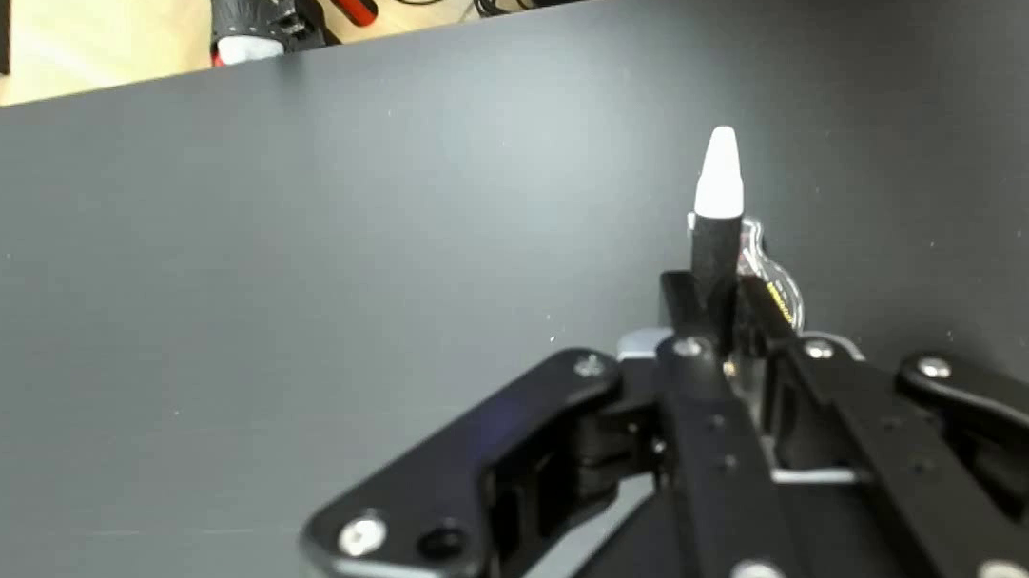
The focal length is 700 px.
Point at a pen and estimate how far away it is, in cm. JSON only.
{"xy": [721, 184], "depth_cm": 16.3}
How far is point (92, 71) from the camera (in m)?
1.365
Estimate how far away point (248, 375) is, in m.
0.425
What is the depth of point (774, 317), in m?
0.144
